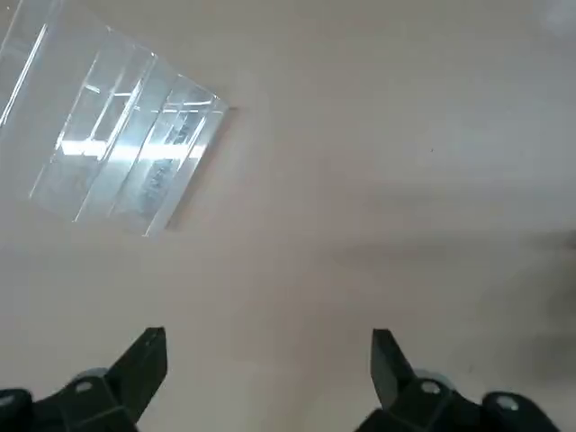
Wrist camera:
Estimate the distance from the camera to pixel (481, 130). Report lengths in millimetres. Digits only. -> 562
Depth reading at pixel (384, 299)? Report lengths in millimetres. Digits only. -> 603
how far is it pixel (102, 233) to pixel (355, 380)
Report lengths in millimetres. Digits only. -> 517
what is distance of pixel (536, 311) to the camera
Report lengths in millimetres. Digits only. -> 598
Tell me how far it is between pixel (536, 311) and pixel (481, 130). Report lengths in millimetres. Digits only. -> 327
Can you tell how far pixel (238, 22) is from the camera? Report lengths in millimetres. Digits only. -> 550
